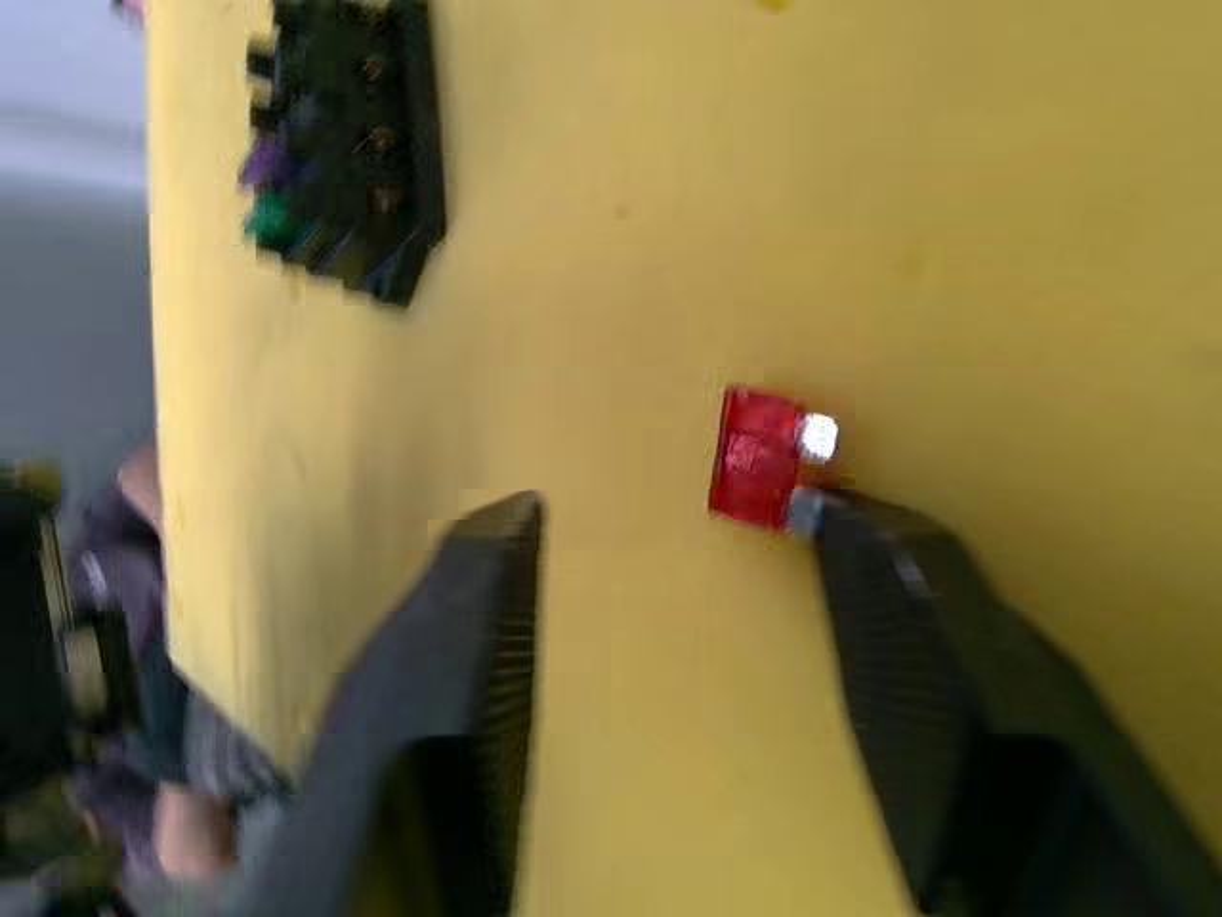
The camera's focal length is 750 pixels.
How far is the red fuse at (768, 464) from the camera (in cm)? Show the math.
Actual size ~ 1.7 cm
Edges: (754, 524), (785, 400)
Size in pixels = sqrt((785 - 754)**2 + (524 - 400)**2) = 128 px
Distance = focal length * actual size / size in pixels = 750 * 1.7 / 128 = 10.0 cm
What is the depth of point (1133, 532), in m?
0.073
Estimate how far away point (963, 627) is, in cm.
6.5
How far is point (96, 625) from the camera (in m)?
0.185
